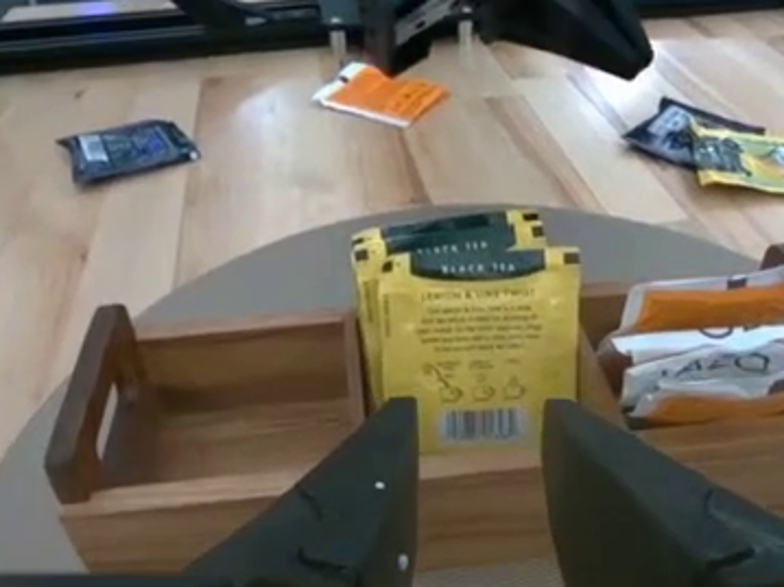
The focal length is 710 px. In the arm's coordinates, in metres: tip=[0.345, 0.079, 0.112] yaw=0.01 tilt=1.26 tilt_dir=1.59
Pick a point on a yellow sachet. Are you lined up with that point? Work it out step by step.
Yellow sachet: pixel (466, 330)
Where the gripper would land if lowered vertically: below the picture
Error right in the picture: about 0.002 m
Error up in the picture: about 0.103 m
Picture right, in the arm's axes = (cos(yaw), sin(yaw)) = (cos(0.01), sin(0.01)) = (1.000, 0.010)
Picture up, in the arm's axes = (-sin(yaw), cos(yaw)) = (-0.010, 1.000)
Move = error right * picture right + error up * picture up = 0.002 * (1.000, 0.010) + 0.103 * (-0.010, 1.000) = (0.001, 0.103) m
Goal = tip + move = (0.345, 0.079) + (0.001, 0.103) = (0.346, 0.182) m
Distance to move = sqrt(0.001^2 + 0.103^2) = 0.103 m
Lined up (within 0.02 m)? 0.103 >= 0.02, so no
